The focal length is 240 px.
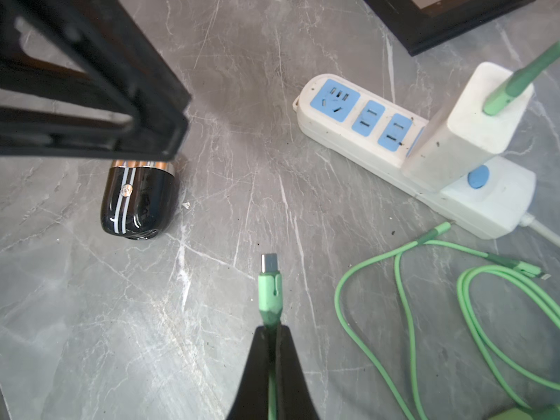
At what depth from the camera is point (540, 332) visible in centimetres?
17.5

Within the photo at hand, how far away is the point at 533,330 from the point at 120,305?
1.039ft

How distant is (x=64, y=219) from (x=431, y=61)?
0.40 metres

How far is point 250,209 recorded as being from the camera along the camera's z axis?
8.42 inches

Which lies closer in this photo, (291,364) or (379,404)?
(291,364)

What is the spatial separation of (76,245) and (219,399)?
0.18m

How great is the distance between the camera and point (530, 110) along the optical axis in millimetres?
226

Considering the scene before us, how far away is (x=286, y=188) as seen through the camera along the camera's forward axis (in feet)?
0.71

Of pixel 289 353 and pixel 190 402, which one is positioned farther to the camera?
pixel 190 402

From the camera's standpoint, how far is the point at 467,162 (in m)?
0.14

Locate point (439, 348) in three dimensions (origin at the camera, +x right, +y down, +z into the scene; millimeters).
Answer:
(115, 93, 175)

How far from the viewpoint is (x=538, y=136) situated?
218mm

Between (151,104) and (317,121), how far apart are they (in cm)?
16.3

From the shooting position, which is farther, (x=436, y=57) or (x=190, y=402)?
(x=436, y=57)

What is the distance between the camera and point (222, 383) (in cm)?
17.6

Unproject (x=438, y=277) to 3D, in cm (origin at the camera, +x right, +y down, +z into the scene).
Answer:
(12.4, 4.9, 18.9)

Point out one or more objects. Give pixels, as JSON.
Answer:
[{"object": "green cable", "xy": [489, 308]}]

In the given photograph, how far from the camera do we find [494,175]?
0.18 metres
